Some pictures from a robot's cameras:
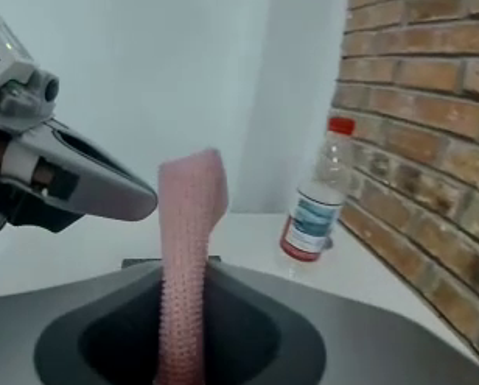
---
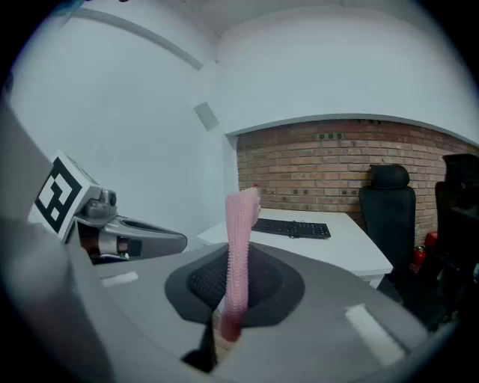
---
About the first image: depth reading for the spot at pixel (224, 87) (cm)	59
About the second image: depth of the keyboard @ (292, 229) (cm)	49
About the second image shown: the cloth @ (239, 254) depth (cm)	8
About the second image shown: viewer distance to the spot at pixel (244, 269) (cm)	8
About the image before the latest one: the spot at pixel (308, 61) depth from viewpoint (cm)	50
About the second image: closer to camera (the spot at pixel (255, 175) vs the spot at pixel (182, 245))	spot at pixel (182, 245)
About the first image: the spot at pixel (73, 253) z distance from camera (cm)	27
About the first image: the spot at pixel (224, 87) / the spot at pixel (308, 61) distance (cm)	23
